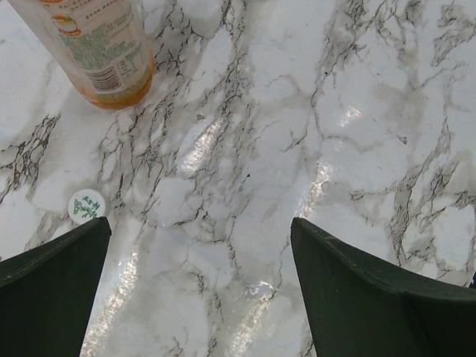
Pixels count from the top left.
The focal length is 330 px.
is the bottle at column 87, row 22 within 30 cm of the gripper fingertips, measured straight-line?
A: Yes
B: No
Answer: A
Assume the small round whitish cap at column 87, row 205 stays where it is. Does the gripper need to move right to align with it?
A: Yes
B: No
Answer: B
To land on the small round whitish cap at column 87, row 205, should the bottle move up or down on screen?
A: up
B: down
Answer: B
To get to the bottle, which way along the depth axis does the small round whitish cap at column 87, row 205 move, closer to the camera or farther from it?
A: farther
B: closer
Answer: B
